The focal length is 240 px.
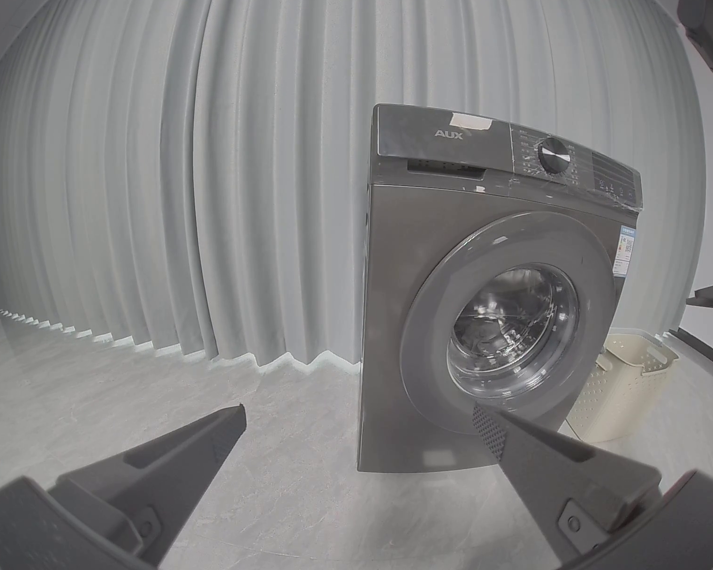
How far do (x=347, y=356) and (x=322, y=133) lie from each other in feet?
2.94

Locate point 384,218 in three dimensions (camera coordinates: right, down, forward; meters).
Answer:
(0.043, -0.099, 0.358)

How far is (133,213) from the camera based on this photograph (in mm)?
794

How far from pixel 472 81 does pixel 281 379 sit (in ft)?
4.52

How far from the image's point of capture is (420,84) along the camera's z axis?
27.42 inches

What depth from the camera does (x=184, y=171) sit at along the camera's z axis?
72.8cm

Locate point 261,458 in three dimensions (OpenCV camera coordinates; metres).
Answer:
(-0.279, 0.516, 0.601)

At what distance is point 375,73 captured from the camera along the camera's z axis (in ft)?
2.35

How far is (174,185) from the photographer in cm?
78.5

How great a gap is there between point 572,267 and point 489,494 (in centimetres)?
61.9

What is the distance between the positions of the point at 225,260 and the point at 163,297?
0.41m

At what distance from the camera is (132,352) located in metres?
0.97

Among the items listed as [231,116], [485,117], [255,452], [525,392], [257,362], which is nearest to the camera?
[485,117]

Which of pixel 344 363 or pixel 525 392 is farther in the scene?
pixel 344 363

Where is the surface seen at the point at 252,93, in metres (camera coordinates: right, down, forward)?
(-0.371, -0.688, 0.693)

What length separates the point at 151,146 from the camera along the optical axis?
72.0 cm

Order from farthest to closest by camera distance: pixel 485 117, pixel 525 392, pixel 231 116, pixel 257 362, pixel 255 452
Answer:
pixel 257 362 > pixel 231 116 > pixel 255 452 > pixel 525 392 > pixel 485 117

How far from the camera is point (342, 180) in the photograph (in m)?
0.82

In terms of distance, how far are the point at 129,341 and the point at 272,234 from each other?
1.10 metres

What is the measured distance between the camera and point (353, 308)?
3.141ft

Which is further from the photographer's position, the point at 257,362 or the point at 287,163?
the point at 257,362

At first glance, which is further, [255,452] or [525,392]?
[255,452]

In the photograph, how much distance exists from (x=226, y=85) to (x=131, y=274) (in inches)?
37.00
